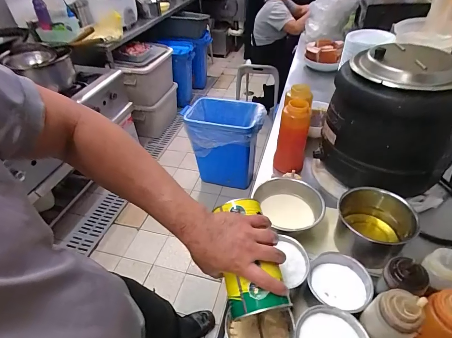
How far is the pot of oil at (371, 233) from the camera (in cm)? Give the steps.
Opposite edges: (335, 228), (419, 228)
Real span ≈ 18.6 cm
Apparent span = 419 - 335 = 84 px
Focal length ≈ 280 px
Distance from the camera = focal length * real span / apparent span = 280 * 18.6 / 84 = 62.0 cm
